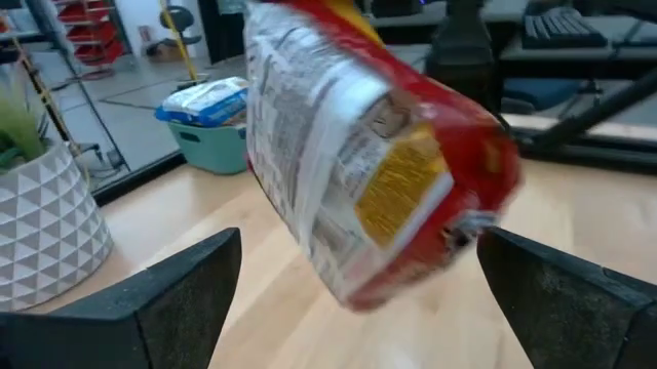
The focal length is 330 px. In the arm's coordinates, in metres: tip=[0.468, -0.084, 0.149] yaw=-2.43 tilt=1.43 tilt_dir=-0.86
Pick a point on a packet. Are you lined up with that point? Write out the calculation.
Packet: pixel (371, 163)
Spot straight below the gripper: (361, 245)
Gap right in the picture: about 0.001 m
Gap up in the picture: about -0.011 m, after correcting for the viewing angle (in raw pixels, the point is above the landing spot)
Picture right, in the arm's axes = (cos(yaw), sin(yaw)) = (cos(-2.43), sin(-2.43)) = (-0.757, -0.653)
Picture up, in the arm's axes = (-sin(yaw), cos(yaw)) = (0.653, -0.757)
Move = gap right * picture right + gap up * picture up = 0.001 * (-0.757, -0.653) + (-0.011) * (0.653, -0.757) = (-0.008, 0.008) m
New position = tip + move = (0.468, -0.084) + (-0.008, 0.008) = (0.460, -0.076) m
Distance to move = sqrt((-0.008)^2 + 0.008^2) = 0.011 m
Lined up (within 0.02 m)? 0.011 < 0.02, so yes
